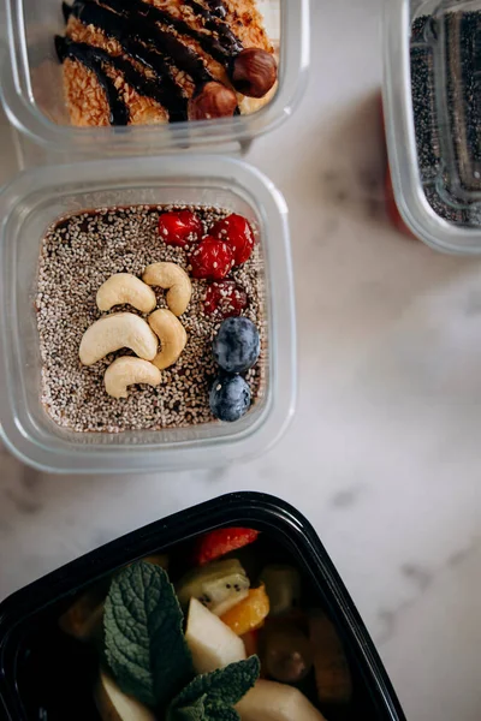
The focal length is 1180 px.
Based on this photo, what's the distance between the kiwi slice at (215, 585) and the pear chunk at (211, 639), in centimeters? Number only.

1.9

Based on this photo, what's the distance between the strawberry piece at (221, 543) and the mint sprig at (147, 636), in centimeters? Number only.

4.0

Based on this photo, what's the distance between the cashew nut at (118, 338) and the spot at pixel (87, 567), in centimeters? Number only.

8.6

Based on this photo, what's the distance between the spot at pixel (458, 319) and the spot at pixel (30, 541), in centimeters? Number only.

18.8

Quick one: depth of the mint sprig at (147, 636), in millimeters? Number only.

388

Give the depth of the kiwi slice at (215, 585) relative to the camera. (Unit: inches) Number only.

16.0

